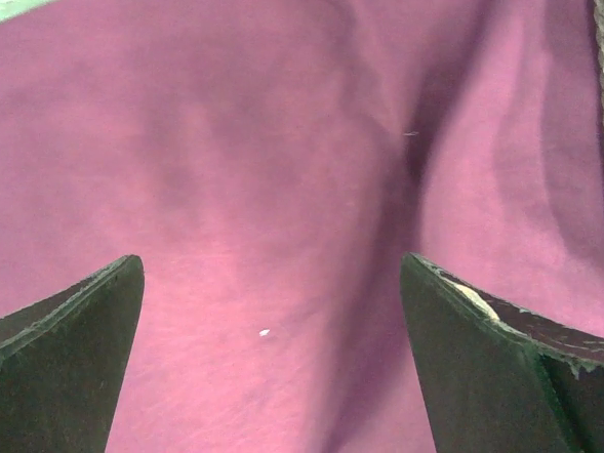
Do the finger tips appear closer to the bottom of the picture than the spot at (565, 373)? No.
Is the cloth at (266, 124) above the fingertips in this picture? Yes.
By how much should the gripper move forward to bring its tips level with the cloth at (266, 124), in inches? Something like 3.5 inches.
